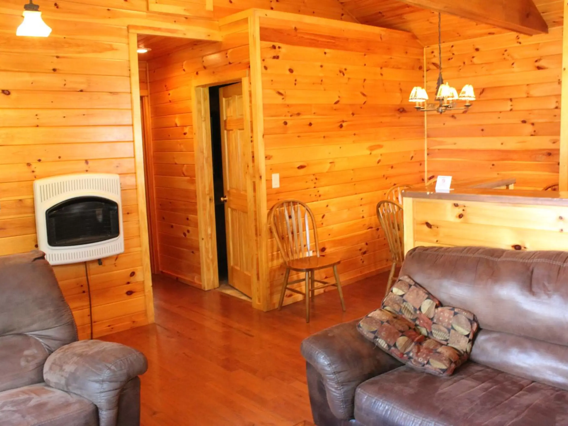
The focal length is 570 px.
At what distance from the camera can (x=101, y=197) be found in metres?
3.95

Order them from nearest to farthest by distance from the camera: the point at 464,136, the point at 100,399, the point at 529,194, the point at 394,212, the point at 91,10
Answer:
the point at 100,399 < the point at 529,194 < the point at 91,10 < the point at 394,212 < the point at 464,136

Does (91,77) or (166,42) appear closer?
(91,77)

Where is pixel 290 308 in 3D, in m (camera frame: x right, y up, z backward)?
(0.05, -0.81, -4.85)

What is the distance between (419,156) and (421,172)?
0.17 meters

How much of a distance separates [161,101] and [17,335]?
341 cm

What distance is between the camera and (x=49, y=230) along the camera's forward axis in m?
3.74

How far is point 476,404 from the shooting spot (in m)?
2.18

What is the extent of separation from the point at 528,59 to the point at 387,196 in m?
1.79

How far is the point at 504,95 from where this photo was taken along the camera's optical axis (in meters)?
5.53

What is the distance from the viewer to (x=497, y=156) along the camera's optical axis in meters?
5.66

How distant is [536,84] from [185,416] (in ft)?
14.0

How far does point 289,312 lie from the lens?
187 inches

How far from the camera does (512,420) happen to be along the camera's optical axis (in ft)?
6.74

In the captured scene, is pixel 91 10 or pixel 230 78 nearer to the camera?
pixel 91 10

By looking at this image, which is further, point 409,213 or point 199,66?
point 199,66

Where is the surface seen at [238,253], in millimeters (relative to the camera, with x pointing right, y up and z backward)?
(-422, -377, -5301)

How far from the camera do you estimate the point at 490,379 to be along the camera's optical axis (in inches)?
94.5

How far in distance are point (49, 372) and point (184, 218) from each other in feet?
10.2

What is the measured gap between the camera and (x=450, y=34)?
18.7 ft

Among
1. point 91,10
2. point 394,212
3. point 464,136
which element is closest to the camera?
point 91,10

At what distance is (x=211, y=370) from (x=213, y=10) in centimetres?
290

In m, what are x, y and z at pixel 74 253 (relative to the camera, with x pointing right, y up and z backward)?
(-1.41, -0.27, -3.86)
